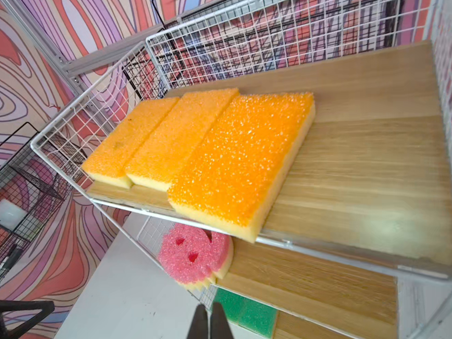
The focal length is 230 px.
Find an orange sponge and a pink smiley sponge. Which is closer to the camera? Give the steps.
Orange sponge: at (224, 190), depth ≈ 14.9 cm
Pink smiley sponge: at (194, 257), depth ≈ 31.5 cm
Comparison: 14.9 < 31.5
Answer: orange sponge
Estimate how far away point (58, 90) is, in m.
0.706
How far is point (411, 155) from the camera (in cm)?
13.3
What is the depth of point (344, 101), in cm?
18.2
